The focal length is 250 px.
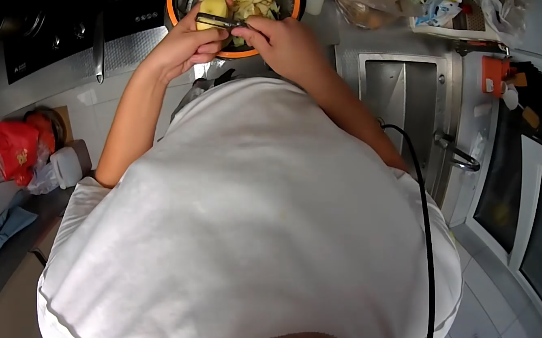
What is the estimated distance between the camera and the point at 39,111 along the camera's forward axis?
103.6cm

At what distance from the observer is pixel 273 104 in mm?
368

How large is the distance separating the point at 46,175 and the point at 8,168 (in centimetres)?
30.1

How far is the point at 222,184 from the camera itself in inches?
9.41

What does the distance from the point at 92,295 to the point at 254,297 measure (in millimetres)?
142

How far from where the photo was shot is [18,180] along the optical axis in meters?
0.908

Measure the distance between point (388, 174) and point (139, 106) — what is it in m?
0.345

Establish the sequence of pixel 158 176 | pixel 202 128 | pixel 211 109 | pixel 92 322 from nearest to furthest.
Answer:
pixel 92 322, pixel 158 176, pixel 202 128, pixel 211 109

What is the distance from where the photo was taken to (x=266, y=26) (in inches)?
12.39

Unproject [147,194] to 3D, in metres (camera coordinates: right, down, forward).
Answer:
(-0.122, 0.026, 0.226)

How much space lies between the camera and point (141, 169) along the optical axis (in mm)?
243

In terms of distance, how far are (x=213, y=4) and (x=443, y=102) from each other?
941 millimetres

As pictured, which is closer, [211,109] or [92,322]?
[92,322]

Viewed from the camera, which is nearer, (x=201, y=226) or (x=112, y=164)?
(x=201, y=226)

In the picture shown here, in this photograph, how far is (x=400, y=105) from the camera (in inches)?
39.42

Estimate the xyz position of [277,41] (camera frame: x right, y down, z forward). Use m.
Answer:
(0.014, -0.180, 0.321)

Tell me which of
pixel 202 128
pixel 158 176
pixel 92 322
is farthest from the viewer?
pixel 202 128

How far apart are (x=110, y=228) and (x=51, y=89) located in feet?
5.145

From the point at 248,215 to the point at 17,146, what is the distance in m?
1.490

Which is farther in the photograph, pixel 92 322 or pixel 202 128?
pixel 202 128

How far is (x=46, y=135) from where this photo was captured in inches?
40.32

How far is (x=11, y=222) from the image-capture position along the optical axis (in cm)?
72.6

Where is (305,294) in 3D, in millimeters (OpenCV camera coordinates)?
(29, 97, 176)
